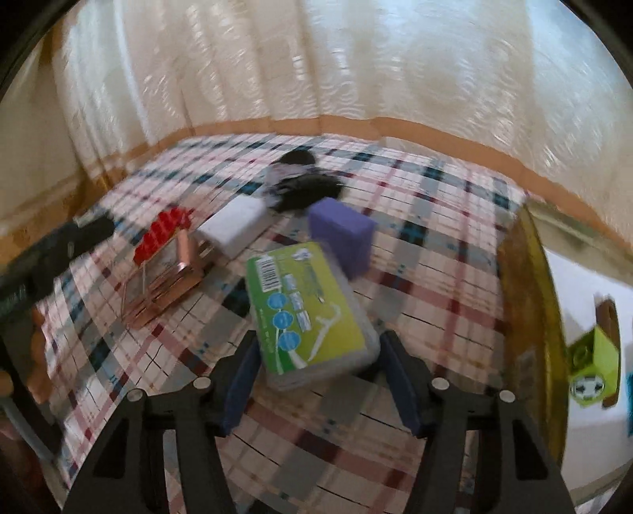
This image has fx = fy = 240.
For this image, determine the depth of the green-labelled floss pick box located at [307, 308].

0.111 metres

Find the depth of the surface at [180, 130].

0.419 metres

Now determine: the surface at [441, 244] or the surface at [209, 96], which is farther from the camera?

The surface at [209, 96]

